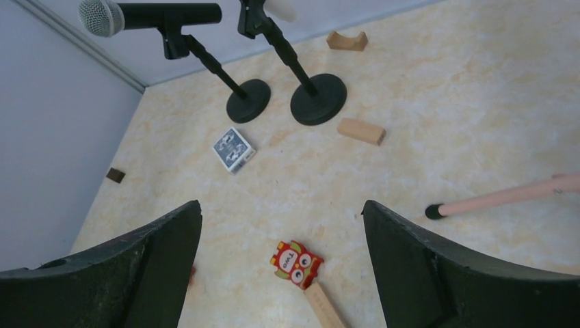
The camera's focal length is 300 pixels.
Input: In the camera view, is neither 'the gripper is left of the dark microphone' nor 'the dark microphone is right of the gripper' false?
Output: no
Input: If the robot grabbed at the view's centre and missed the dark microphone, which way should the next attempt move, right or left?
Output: left
